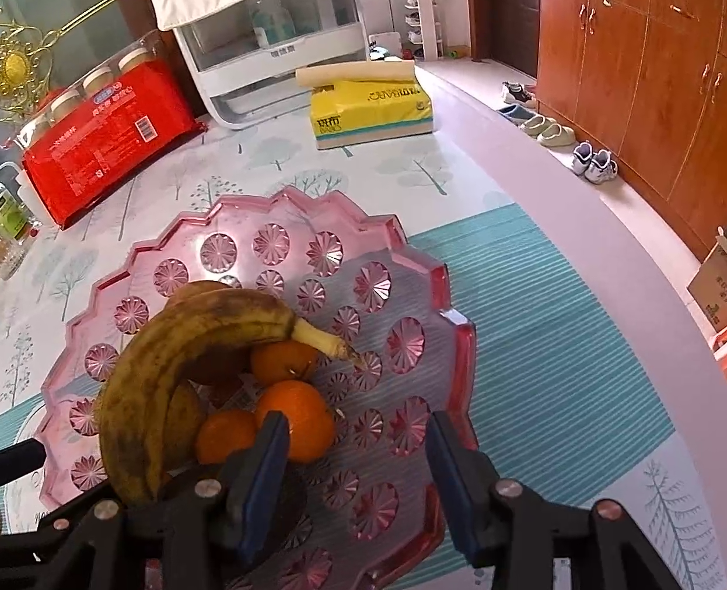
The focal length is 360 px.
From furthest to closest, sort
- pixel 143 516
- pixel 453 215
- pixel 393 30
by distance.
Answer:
pixel 393 30 → pixel 453 215 → pixel 143 516

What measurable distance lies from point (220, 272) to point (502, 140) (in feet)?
1.085

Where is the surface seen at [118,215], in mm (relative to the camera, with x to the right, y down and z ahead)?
(-349, -123, 415)

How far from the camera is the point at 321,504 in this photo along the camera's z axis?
159 millimetres

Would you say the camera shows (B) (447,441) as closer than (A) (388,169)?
Yes

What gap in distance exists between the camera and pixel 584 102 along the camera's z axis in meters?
1.408

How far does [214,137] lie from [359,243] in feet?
1.374

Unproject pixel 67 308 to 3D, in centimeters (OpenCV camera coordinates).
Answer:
(-35.6, 0.7, 32.1)

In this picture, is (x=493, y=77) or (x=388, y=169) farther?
(x=493, y=77)

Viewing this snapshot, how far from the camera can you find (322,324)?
229 mm

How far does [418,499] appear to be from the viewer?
121mm

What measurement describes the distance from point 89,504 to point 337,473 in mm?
125

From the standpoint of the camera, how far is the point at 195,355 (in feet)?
0.507

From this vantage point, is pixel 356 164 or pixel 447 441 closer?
pixel 447 441

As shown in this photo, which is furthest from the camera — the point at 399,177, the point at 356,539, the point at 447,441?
the point at 399,177

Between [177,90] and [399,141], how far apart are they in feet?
1.308

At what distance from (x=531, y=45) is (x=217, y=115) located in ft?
9.103

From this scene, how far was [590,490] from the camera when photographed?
154 millimetres

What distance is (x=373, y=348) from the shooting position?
0.199 m

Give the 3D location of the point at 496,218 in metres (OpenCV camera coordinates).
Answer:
(0.114, -0.067, 0.288)

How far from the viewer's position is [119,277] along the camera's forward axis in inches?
8.97

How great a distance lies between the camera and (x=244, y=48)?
0.383 meters

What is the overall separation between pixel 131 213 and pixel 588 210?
543 mm
